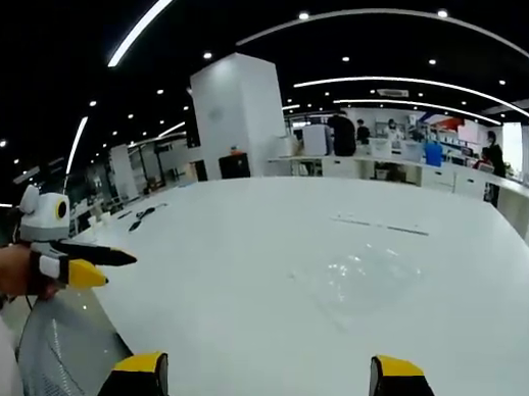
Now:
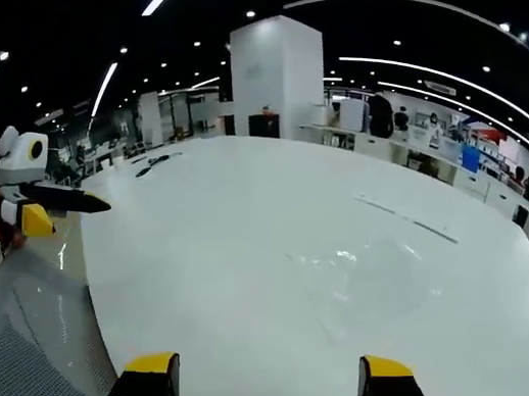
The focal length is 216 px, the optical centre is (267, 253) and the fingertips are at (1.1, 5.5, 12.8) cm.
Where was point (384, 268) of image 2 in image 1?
[370, 270]
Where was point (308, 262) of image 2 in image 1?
[307, 277]
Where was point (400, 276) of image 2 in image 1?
[385, 273]
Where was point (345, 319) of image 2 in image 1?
[348, 313]
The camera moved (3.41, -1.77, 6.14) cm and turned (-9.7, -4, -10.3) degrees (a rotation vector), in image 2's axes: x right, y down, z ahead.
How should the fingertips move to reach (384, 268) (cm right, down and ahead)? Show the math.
In image 1: (370, 270)
Lens distortion: too large to triangulate
Depth by eye ≈ 29.0 cm
Right of the camera ≈ 17.5 cm
Down from the camera ≈ 2.2 cm
Offset = (right, down, depth) - fingertips = (17.5, 2.2, 29.0) - (1.1, 5.5, 12.8) = (16.4, -3.3, 16.2) cm
Between the fingers? no
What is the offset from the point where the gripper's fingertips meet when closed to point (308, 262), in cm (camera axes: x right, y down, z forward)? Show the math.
In image 1: (307, 277)
Lens distortion: small
Without the rotation = (307, 277) rotated by (9.7, 4, 10.3) degrees = (321, 249)
Shift in x = 321 - 308 = 13 px
Pixels from centre = 321 - 267 = 54 px
Depth = (focal length × move right - pixels from centre × move ahead) / shift = (216 × 3.41 - 54 × 6.14) / 13 = (736.56 - 331.56) / 13 = 405 / 13 = 31.2 cm
Right of the camera = (x - centre x) × depth / focal length = (308 - 267) × 31.2 / 216 = 5.9 cm
Down from the camera = (y - centre y) × depth / focal length = (262 - 253) × 31.2 / 216 = 1.3 cm
Offset = (right, down, depth) - fingertips = (5.9, 1.3, 31.2) - (1.1, 5.5, 12.8) = (4.8, -4.2, 18.4) cm
Between the fingers? no
